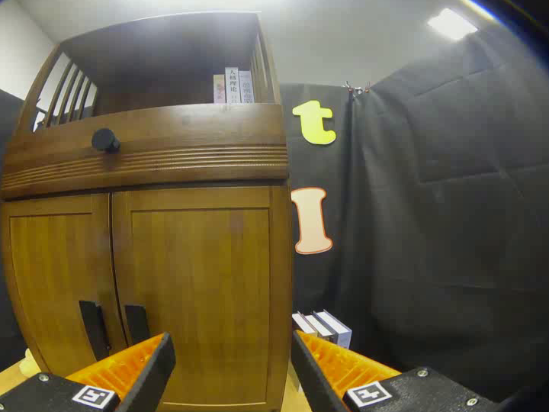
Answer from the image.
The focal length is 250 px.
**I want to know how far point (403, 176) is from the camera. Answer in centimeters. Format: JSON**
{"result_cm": 81.8}

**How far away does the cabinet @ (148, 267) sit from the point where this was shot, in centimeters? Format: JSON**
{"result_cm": 33.3}

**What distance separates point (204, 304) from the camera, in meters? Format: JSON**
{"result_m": 0.345}

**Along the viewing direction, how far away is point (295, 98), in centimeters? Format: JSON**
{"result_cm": 113.8}

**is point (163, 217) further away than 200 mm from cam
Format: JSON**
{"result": true}

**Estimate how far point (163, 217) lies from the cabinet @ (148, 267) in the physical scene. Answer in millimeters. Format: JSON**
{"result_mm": 95}

